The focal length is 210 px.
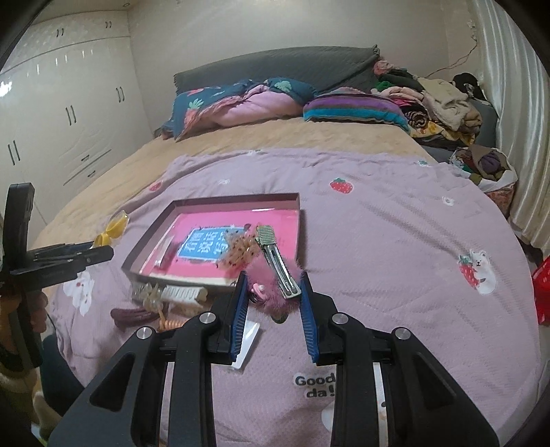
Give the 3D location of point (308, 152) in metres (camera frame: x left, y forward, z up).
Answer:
(-0.116, 0.670, 0.245)

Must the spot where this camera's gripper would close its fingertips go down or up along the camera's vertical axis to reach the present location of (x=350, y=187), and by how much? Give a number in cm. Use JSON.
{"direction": "up", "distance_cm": 12.7}

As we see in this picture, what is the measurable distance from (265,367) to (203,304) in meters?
0.11

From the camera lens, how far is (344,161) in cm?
59.5

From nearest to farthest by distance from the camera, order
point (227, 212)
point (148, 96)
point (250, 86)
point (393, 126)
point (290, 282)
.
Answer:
point (290, 282)
point (227, 212)
point (393, 126)
point (250, 86)
point (148, 96)

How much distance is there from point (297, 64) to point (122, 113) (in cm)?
217.1

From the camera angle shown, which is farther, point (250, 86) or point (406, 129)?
point (250, 86)

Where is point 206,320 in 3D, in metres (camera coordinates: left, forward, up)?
(0.026, 0.074, -0.037)

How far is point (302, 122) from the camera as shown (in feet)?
3.65

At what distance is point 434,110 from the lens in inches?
41.59

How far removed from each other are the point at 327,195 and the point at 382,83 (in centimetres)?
159.7

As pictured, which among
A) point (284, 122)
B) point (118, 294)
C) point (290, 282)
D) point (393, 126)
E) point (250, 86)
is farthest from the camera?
point (250, 86)

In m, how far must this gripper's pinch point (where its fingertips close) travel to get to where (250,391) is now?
0.16

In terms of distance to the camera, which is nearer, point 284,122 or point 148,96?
point 284,122

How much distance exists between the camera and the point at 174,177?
0.64 m

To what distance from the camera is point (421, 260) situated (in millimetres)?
277

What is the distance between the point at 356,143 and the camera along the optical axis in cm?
75.1

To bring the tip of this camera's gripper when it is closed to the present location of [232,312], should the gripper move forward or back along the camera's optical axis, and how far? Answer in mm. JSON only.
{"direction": "back", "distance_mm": 47}

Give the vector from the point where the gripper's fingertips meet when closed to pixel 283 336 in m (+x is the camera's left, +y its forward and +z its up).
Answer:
(-0.011, 0.103, -0.097)

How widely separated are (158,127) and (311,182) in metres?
2.85

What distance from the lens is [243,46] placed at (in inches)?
64.13

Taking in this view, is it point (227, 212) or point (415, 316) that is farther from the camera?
point (227, 212)

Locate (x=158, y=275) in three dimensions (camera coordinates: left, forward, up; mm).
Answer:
(207, 333, -89)

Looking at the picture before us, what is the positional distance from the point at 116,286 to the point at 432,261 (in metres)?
0.57

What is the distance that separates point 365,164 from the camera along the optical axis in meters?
0.56

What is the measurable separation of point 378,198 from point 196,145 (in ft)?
3.21

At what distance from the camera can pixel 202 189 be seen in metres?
0.56
